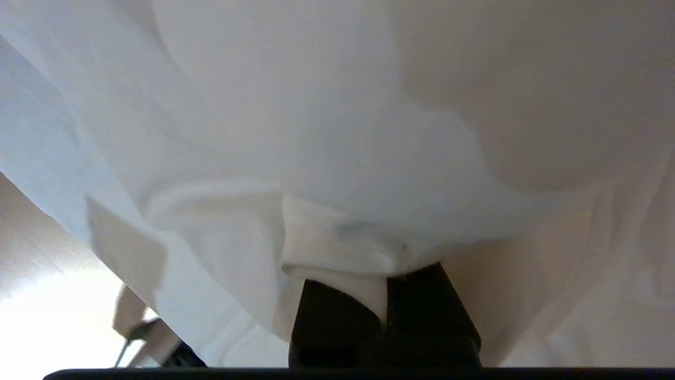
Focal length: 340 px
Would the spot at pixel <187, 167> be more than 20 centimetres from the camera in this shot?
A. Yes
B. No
A
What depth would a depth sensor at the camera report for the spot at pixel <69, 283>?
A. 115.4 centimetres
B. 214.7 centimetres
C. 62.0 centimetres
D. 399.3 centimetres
A
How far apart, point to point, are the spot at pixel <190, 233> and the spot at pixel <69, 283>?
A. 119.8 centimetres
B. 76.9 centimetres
A
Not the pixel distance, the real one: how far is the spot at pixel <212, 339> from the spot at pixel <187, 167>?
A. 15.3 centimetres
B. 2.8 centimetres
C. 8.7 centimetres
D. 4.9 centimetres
A
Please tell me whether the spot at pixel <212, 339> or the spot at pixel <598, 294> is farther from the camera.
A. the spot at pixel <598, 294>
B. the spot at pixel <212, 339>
B
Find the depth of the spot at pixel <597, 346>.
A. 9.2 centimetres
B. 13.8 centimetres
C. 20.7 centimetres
C
